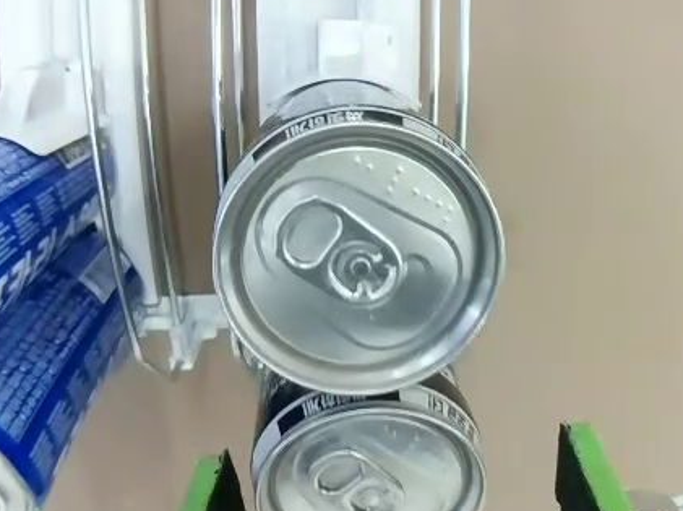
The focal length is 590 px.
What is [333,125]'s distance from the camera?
10.2cm

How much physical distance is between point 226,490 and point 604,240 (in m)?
0.21

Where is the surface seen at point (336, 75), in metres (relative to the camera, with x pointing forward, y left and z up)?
(0.230, 0.002, 0.072)

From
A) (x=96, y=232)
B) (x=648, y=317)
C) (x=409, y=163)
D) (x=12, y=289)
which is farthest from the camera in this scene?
(x=648, y=317)

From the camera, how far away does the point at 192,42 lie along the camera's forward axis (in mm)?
226

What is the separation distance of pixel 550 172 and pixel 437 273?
16.6cm

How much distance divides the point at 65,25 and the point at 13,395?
0.15 metres

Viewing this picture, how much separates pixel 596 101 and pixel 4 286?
0.789ft

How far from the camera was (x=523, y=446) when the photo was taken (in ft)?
1.01

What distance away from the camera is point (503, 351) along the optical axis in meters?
0.28

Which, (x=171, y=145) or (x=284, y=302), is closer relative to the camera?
(x=284, y=302)

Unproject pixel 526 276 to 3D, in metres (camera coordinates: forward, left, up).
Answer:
(0.270, -0.088, -0.010)

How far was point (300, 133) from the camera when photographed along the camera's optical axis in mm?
102

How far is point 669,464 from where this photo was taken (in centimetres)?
32.2

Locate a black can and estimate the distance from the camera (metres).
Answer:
[367,484], 0.126 metres

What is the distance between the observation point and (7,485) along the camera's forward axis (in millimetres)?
133

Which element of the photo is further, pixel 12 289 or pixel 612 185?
pixel 612 185

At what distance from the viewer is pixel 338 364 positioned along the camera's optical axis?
11.5 cm
